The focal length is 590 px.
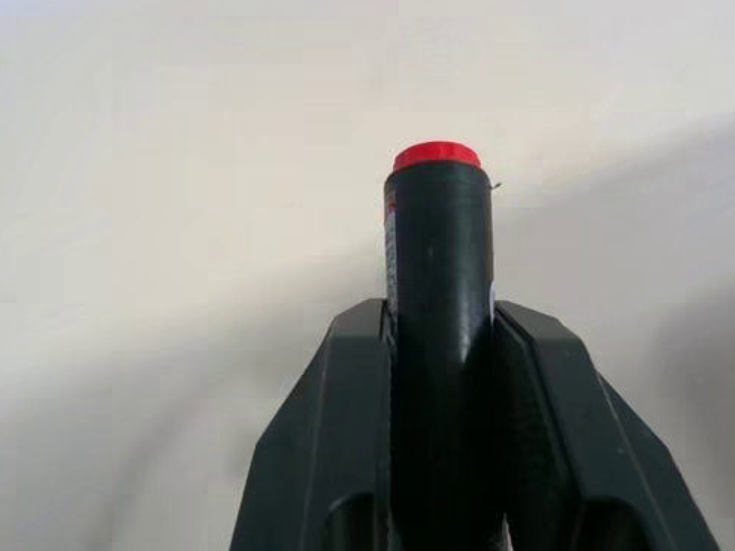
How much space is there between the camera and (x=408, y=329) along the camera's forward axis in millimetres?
88

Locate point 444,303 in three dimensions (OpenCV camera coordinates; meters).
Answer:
(0.012, 0.004, 0.088)

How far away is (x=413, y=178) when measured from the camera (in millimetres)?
96

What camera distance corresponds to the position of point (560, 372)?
7.0 cm

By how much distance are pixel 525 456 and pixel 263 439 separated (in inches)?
1.22

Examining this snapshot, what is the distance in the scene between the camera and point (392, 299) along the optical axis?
94mm

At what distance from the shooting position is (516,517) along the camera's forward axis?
7.3 centimetres

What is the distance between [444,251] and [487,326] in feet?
0.043

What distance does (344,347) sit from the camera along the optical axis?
7.6 cm

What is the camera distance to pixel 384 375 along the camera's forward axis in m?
0.071

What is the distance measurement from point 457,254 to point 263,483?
0.149ft

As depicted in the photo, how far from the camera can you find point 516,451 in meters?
0.073

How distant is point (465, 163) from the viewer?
97mm

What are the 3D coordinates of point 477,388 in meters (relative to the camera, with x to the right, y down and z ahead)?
(0.016, 0.016, 0.084)

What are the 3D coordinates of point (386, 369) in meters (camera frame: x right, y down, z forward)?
(0.002, 0.012, 0.072)
